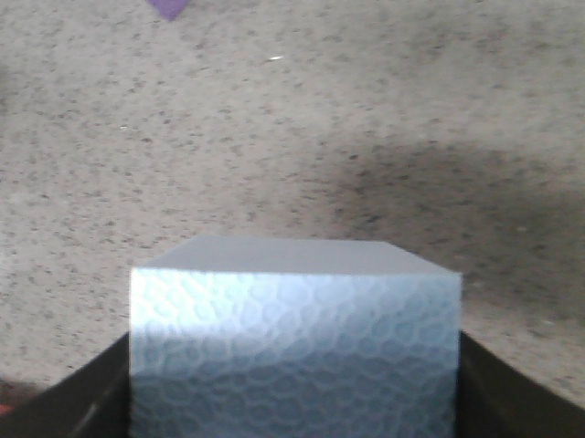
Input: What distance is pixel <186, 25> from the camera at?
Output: Approx. 0.241 metres
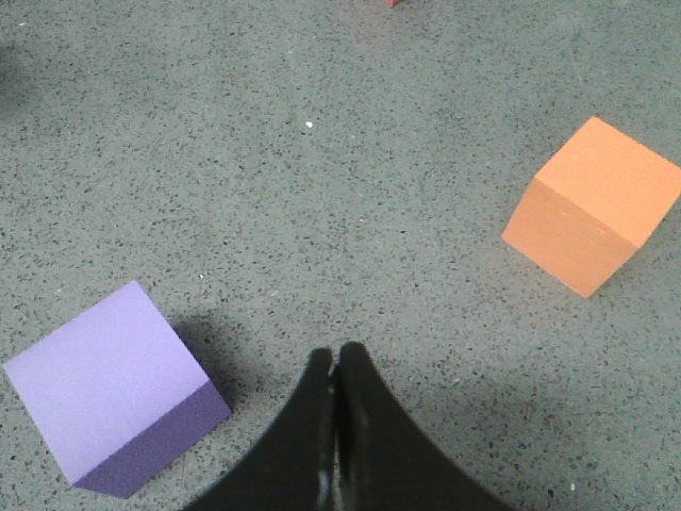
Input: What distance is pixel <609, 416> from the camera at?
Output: Approx. 0.271 metres
